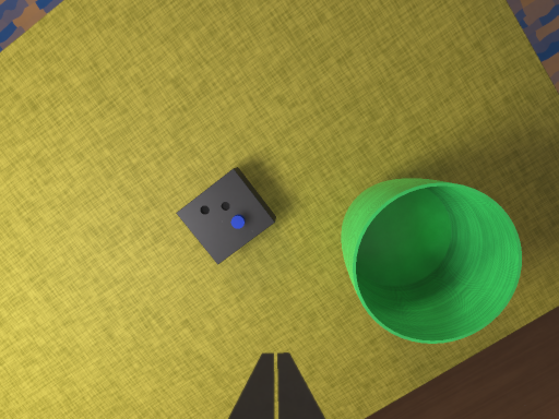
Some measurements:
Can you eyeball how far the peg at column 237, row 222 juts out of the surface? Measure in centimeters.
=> 0.8 cm
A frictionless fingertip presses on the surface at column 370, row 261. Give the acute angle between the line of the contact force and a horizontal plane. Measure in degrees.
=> 90 deg
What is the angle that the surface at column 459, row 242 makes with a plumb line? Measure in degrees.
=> 6 deg
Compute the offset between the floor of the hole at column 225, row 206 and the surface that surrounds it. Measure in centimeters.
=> 0.6 cm
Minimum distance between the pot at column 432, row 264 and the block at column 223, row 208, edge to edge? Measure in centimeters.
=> 6.5 cm
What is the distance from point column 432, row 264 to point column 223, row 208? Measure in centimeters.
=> 22.2 cm
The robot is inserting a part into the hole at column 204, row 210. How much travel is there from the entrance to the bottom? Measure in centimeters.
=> 0.8 cm
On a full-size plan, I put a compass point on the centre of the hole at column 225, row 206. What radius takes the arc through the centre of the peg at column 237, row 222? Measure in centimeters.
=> 1.9 cm
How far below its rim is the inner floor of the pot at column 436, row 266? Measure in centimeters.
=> 10.2 cm
